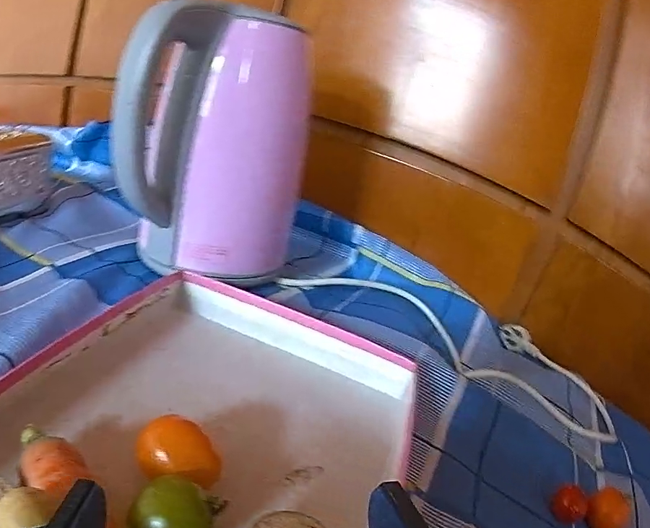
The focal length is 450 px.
Verify: the surface at <600, 477> has smaller depth from the camera than the surface at <180, 429>.
No.

From where this photo was taken, how far away is the surface at <593, 311>?
470 millimeters.

Are the camera and the surface at <393, 195> separated by more than 260 millimeters?
Yes.

Estimate the distance that separates the surface at <593, 311> and the surface at <393, 195>.
280 millimeters.

Range to the surface at <413, 151>?
513 millimeters.

Estimate the distance from the camera to the surface at <249, 53>.
317 millimeters.

